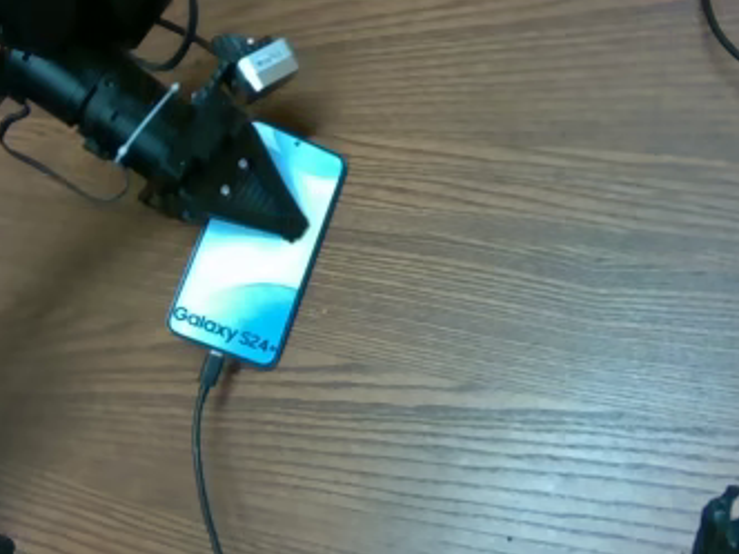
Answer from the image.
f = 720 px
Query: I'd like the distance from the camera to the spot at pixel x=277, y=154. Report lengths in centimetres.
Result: Depth: 49.9cm.
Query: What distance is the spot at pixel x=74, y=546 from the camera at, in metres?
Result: I'd estimate 0.474m.
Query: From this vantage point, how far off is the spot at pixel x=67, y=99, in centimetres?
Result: It's about 41.9cm away.
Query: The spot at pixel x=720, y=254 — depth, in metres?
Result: Roughly 0.423m.
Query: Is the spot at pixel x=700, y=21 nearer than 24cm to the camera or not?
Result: nope
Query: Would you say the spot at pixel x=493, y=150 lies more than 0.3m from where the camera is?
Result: yep
